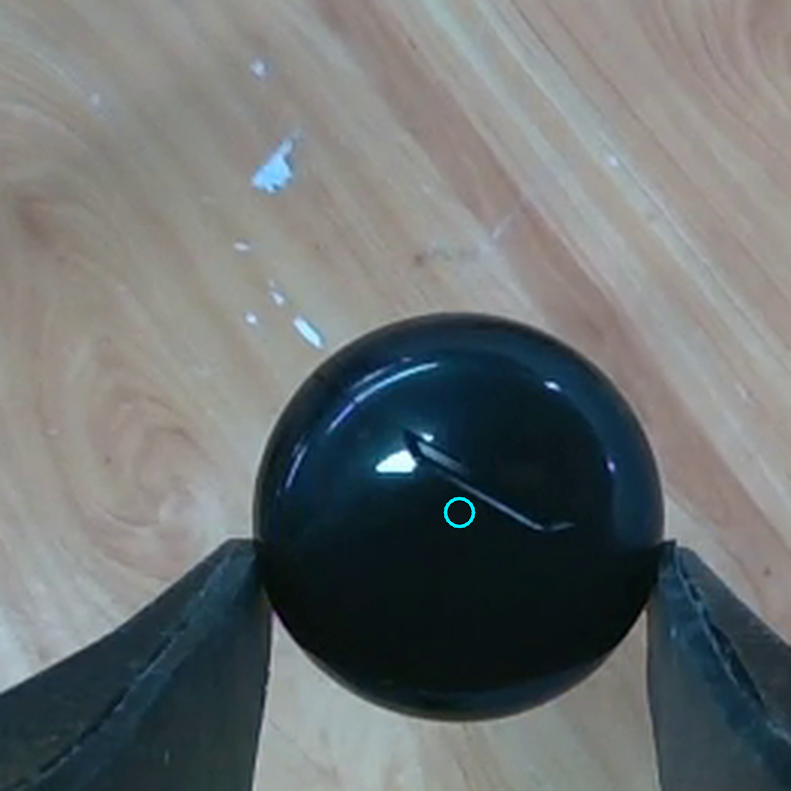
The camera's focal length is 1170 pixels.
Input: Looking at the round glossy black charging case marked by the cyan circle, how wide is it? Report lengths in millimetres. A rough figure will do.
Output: 47 millimeters
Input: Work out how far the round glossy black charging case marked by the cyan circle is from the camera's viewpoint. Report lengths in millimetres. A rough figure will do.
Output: 132 millimeters
